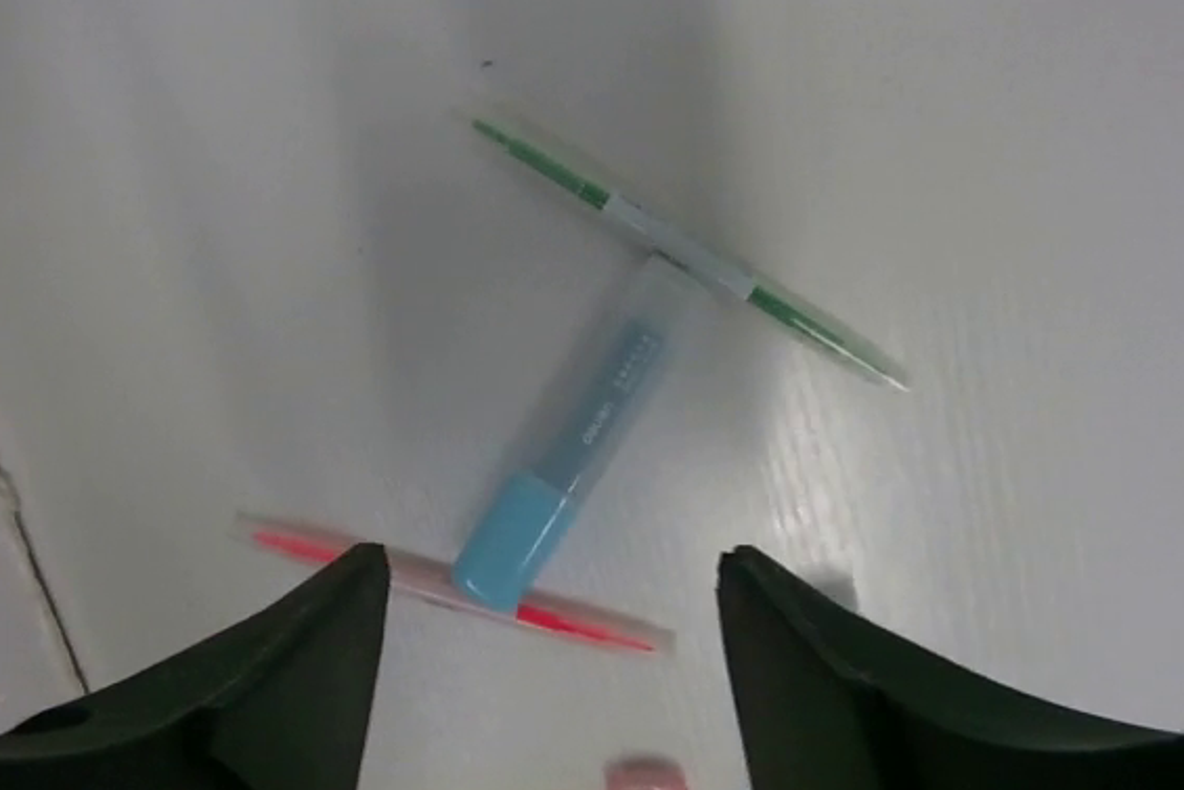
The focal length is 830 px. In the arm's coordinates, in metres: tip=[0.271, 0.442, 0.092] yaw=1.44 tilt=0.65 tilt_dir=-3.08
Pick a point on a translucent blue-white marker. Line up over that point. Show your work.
Translucent blue-white marker: pixel (524, 522)
Going straight down, the gripper lands at: (605, 432)
Error right in the picture ≈ -0.023 m
Error up in the picture ≈ -0.027 m
Picture right, in the arm's axes = (cos(yaw), sin(yaw)) = (cos(1.44), sin(1.44)) = (0.130, 0.991)
Picture up, in the arm's axes = (-sin(yaw), cos(yaw)) = (-0.991, 0.130)
Move = error right * picture right + error up * picture up = -0.023 * (0.130, 0.991) + (-0.027) * (-0.991, 0.130) = (0.024, -0.026) m
Goal = tip + move = (0.271, 0.442) + (0.024, -0.026) = (0.295, 0.416) m
Distance to move = sqrt(0.024^2 + (-0.026)^2) = 0.035 m
Already lined up (within 0.02 m)? 0.035 >= 0.02, so no
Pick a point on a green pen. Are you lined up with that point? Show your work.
Green pen: pixel (734, 279)
Going straight down, the gripper lands at: (605, 432)
Error right in the picture ≈ 0.037 m
Error up in the picture ≈ 0.045 m
Picture right, in the arm's axes = (cos(yaw), sin(yaw)) = (cos(1.44), sin(1.44)) = (0.130, 0.991)
Picture up, in the arm's axes = (-sin(yaw), cos(yaw)) = (-0.991, 0.130)
Move = error right * picture right + error up * picture up = 0.037 * (0.130, 0.991) + 0.045 * (-0.991, 0.130) = (-0.040, 0.043) m
Goal = tip + move = (0.271, 0.442) + (-0.040, 0.043) = (0.231, 0.485) m
Distance to move = sqrt((-0.040)^2 + 0.043^2) = 0.059 m
Lined up (within 0.02 m)? 0.059 >= 0.02, so no
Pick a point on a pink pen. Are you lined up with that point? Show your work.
Pink pen: pixel (646, 788)
Going straight down, the gripper lands at: (605, 432)
Error right in the picture ≈ 0.016 m
Error up in the picture ≈ -0.118 m
Picture right, in the arm's axes = (cos(yaw), sin(yaw)) = (cos(1.44), sin(1.44)) = (0.130, 0.991)
Picture up, in the arm's axes = (-sin(yaw), cos(yaw)) = (-0.991, 0.130)
Move = error right * picture right + error up * picture up = 0.016 * (0.130, 0.991) + (-0.118) * (-0.991, 0.130) = (0.119, 0.001) m
Goal = tip + move = (0.271, 0.442) + (0.119, 0.001) = (0.390, 0.443) m
Distance to move = sqrt(0.119^2 + 0.001^2) = 0.119 m
Lined up (within 0.02 m)? 0.119 >= 0.02, so no
